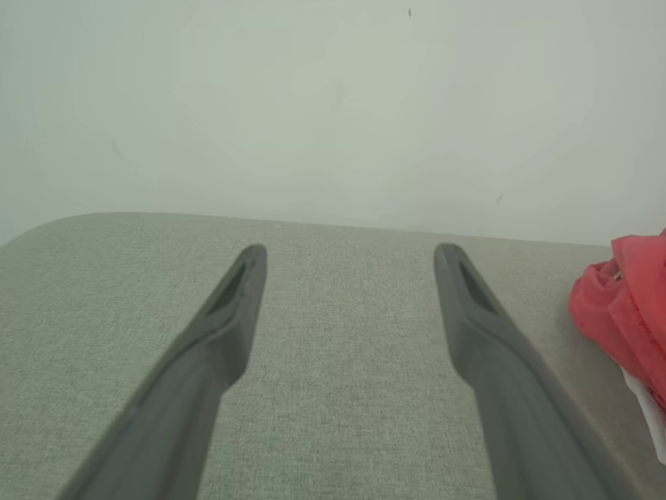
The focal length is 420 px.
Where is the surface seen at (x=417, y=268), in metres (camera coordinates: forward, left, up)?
(0.393, -0.079, -0.018)

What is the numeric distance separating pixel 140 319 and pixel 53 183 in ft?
1.467

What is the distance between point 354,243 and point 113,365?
24.1 centimetres

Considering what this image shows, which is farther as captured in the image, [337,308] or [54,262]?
[54,262]

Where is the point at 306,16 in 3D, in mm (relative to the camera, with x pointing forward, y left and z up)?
(521, 35, 302)

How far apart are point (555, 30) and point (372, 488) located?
587 mm

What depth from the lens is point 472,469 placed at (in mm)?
224

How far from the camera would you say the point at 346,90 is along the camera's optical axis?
0.562 metres

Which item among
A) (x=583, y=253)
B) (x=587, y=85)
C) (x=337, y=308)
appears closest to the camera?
(x=337, y=308)

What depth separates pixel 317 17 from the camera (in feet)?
1.713

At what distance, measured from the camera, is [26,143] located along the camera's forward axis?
59.6cm

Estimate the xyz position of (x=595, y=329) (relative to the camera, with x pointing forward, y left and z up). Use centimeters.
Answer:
(28.0, -17.7, -5.4)

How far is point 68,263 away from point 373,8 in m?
0.455

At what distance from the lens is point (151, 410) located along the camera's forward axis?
0.216ft

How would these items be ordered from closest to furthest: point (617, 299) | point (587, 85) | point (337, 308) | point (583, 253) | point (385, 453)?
1. point (385, 453)
2. point (617, 299)
3. point (337, 308)
4. point (583, 253)
5. point (587, 85)

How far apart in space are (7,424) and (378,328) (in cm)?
22.6

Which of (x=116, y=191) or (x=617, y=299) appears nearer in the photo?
(x=617, y=299)

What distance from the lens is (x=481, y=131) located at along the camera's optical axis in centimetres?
58.7

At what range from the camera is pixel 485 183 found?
0.622 metres

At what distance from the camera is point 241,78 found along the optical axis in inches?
21.88

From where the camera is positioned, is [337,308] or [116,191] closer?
[337,308]

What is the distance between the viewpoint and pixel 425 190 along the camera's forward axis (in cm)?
62.6

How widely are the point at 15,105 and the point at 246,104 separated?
0.326 metres
